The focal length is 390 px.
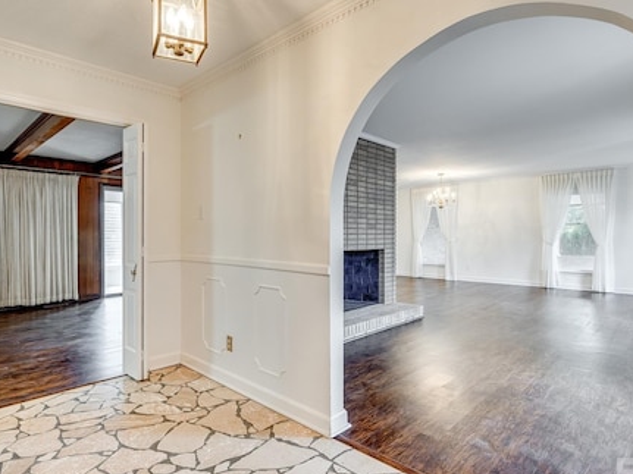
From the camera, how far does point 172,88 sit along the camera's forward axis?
361 cm

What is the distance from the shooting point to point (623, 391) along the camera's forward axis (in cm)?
326

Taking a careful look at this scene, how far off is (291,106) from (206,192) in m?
1.19

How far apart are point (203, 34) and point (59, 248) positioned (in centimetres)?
673

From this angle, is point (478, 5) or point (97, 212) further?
point (97, 212)

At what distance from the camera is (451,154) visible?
22.5ft

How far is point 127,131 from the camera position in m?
3.47

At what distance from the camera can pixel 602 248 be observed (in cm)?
837

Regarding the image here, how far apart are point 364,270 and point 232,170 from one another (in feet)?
11.1

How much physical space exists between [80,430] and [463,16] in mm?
3251

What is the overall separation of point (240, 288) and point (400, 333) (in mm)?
2630

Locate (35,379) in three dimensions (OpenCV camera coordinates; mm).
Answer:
(-2441, 1233, 3302)

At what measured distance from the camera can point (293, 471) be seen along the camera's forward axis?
2.10 m

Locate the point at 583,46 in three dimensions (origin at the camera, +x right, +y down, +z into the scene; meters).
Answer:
(1.97, -1.42, 2.99)

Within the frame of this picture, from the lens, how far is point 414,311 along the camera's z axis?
5799 mm

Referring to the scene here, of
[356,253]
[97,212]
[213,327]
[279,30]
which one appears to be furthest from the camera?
[97,212]

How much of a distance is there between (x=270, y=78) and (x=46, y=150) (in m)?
5.28

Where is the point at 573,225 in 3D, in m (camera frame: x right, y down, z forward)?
(5.64, -0.27, 8.95)

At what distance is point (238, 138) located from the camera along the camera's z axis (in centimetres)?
310

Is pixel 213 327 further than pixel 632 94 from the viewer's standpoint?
No

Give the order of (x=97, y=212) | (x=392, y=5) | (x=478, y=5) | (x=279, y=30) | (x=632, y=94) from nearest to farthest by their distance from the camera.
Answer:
(x=478, y=5), (x=392, y=5), (x=279, y=30), (x=632, y=94), (x=97, y=212)

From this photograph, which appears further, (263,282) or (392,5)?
(263,282)

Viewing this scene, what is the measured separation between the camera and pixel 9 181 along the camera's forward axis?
6242mm
